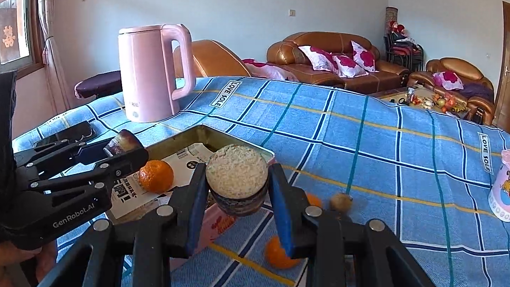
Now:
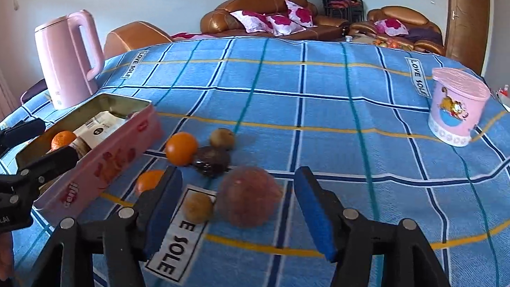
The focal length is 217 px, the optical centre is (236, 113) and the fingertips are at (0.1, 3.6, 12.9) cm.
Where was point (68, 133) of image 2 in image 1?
[162, 163]
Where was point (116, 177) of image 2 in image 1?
[228, 229]
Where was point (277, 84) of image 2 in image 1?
[377, 148]
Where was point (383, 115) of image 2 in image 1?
[458, 190]
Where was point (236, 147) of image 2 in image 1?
[350, 211]
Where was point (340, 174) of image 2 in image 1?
[430, 244]
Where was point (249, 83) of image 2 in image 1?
[352, 143]
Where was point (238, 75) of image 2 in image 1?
[342, 132]
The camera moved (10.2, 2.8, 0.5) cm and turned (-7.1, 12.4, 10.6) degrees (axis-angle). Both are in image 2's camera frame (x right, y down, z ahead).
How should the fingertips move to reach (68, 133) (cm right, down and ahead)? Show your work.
Same point in image 1: (162, 163)
Lens distortion: too large to triangulate
Estimated depth ≈ 24.1 cm
Right of the camera ≈ -24.0 cm
Down from the camera ≈ 2.9 cm
Offset = (right, down, depth) − fingertips = (-24.0, 2.9, 24.1) − (0.1, 3.6, 12.9) = (-24.1, -0.7, 11.2) cm
Between the fingers? no
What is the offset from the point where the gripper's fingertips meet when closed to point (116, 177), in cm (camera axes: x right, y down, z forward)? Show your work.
Same point in image 1: (228, 229)
Lens distortion: too large to triangulate
Estimated depth ≈ 21.2 cm
Right of the camera ≈ -13.7 cm
Down from the camera ≈ 7.3 cm
Offset = (right, down, depth) − fingertips = (-13.7, 7.3, 21.2) − (0.1, 3.6, 12.9) = (-13.8, 3.7, 8.3) cm
Between the fingers? no
